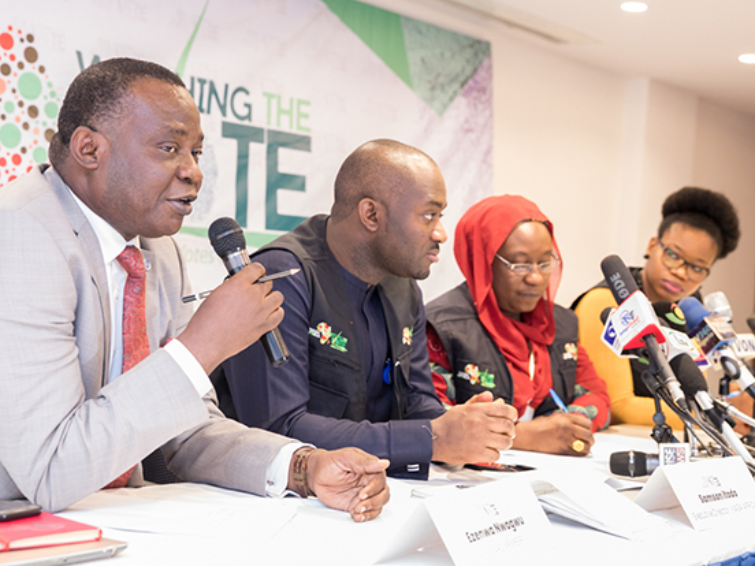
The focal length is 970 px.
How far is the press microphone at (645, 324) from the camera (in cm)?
203.1
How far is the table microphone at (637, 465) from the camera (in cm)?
215.0
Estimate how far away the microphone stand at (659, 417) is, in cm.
213.1
